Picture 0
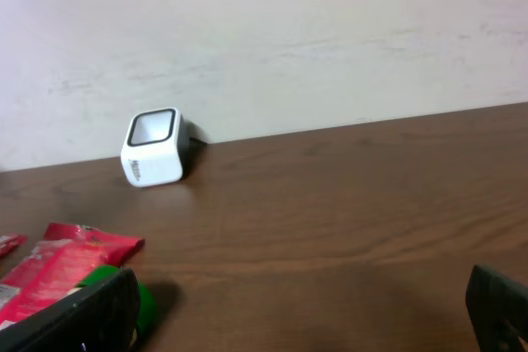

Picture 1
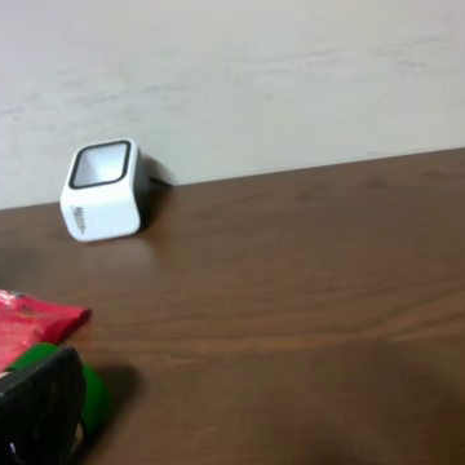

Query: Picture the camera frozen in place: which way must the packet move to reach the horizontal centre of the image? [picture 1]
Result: Right
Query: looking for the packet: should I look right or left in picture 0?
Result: Left
